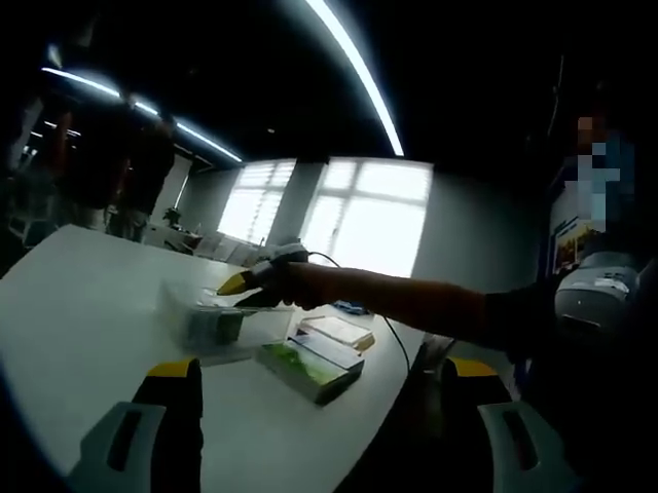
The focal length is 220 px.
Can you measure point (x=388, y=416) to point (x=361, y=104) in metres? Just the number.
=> 3.04
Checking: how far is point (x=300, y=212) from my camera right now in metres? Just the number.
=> 3.47
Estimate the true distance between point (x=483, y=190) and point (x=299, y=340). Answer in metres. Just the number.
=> 2.95
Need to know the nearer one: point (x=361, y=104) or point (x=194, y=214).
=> point (x=361, y=104)
